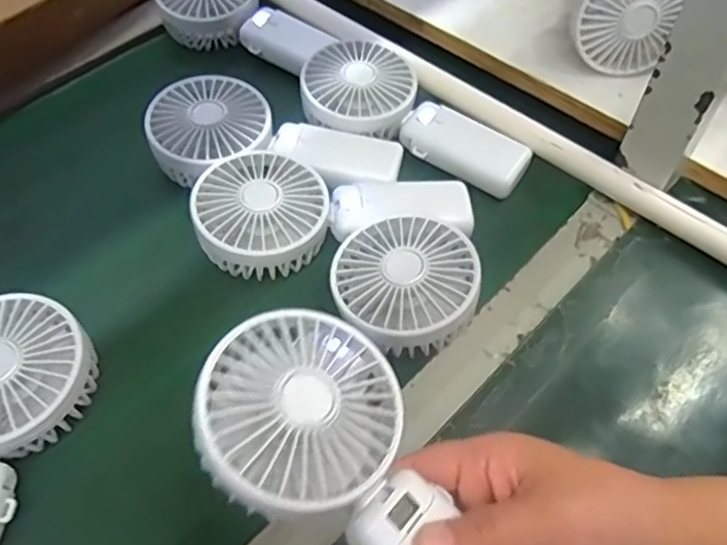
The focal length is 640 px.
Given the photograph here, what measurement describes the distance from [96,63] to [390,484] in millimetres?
454

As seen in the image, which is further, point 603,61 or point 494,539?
point 603,61

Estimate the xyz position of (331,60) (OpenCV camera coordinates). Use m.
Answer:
(-0.024, -0.162, 0.487)

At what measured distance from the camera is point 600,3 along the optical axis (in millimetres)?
454

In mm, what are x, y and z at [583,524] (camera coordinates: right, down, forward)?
(86, 98, 248)

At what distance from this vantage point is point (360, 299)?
36.8 cm

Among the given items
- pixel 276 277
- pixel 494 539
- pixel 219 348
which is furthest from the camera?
pixel 276 277

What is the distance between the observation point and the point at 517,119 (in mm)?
471

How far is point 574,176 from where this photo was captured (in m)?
0.46

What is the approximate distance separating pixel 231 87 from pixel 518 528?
368mm

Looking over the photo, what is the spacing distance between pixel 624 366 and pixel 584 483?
13.6 centimetres

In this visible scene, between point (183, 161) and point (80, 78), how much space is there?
0.18m

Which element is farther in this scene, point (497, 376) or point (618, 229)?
point (618, 229)

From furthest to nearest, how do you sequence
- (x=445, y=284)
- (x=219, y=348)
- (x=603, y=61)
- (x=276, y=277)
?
(x=603, y=61)
(x=276, y=277)
(x=445, y=284)
(x=219, y=348)

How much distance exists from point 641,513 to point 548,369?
4.99 inches

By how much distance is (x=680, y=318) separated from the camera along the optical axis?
39.4 cm

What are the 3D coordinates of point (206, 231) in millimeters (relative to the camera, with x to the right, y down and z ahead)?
(-97, -25, 394)

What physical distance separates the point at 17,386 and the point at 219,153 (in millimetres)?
197

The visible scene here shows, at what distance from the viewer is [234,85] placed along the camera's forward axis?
0.48m

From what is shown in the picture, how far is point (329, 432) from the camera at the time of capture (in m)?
0.26

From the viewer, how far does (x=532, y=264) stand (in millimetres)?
424

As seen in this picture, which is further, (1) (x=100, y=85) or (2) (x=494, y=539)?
(1) (x=100, y=85)

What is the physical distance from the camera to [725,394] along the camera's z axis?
0.37 meters
